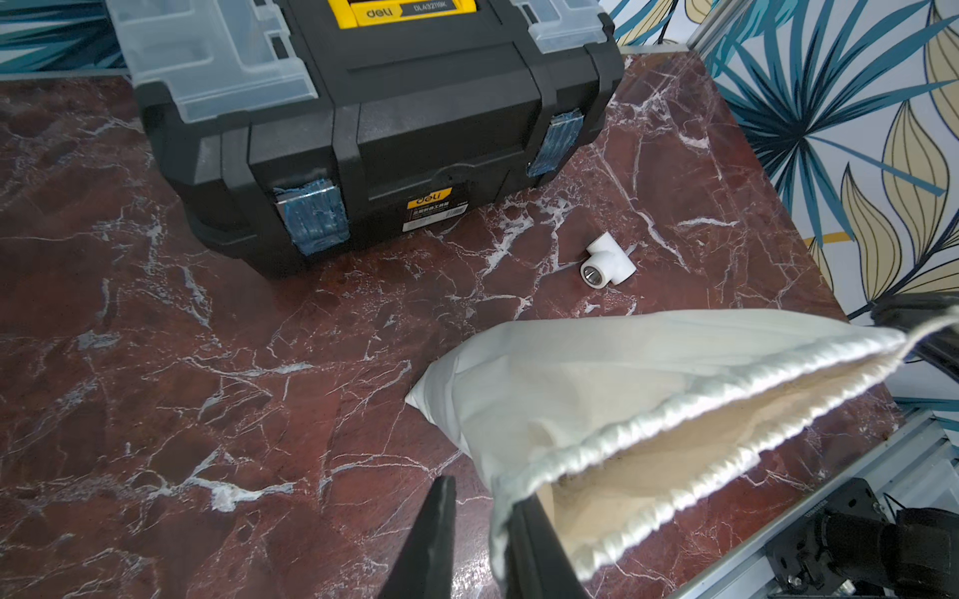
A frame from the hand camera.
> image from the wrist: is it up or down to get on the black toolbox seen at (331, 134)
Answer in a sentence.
Judging by the wrist camera, the tool tip reaches alignment with the black toolbox by moving up.
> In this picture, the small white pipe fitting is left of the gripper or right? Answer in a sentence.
The small white pipe fitting lies to the gripper's right.
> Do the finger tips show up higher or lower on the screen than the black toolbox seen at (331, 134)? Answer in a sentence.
In the picture, the finger tips appear lower than the black toolbox seen at (331, 134).
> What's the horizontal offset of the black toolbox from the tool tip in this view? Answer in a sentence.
The sideways correction needed to align the end effector with the black toolbox is 4.0 in to the left.
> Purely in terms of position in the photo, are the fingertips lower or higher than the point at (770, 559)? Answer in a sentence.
The fingertips are higher in the photo.
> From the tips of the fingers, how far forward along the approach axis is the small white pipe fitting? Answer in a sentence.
Only counting the approach direction, the small white pipe fitting is forward of the fingertip plane by 13.2 in.
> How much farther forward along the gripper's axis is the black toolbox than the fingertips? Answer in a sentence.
The along-axis distance from the fingertips to the black toolbox works out to 7.7 in.
